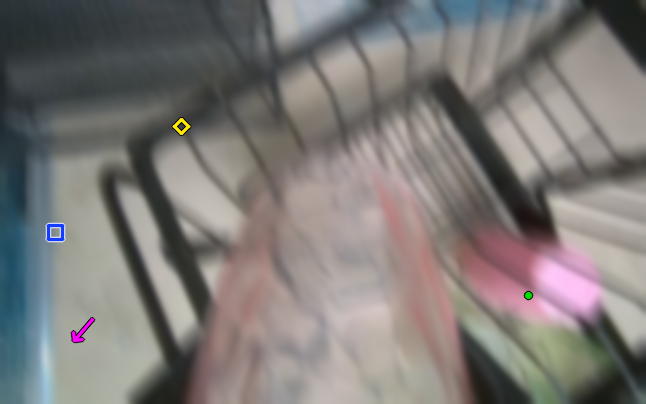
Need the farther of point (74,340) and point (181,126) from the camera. Point (74,340)
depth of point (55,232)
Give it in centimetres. 39.9 centimeters
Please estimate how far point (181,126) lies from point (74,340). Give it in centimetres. 39.6 centimeters
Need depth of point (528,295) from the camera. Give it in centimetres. 24.6 centimeters
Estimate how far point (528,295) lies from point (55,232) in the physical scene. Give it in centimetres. 56.4 centimeters
